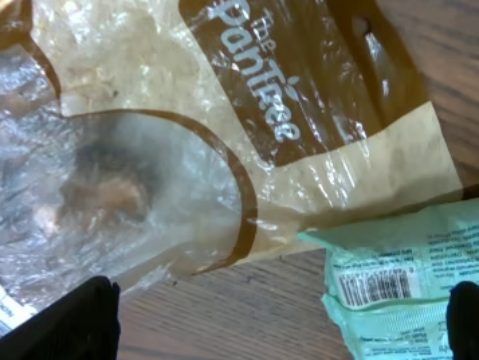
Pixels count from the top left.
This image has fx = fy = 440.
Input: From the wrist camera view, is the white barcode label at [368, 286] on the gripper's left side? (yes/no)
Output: No
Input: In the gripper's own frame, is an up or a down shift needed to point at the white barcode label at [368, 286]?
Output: Down
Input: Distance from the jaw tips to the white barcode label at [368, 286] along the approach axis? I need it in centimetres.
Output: 4.8 cm
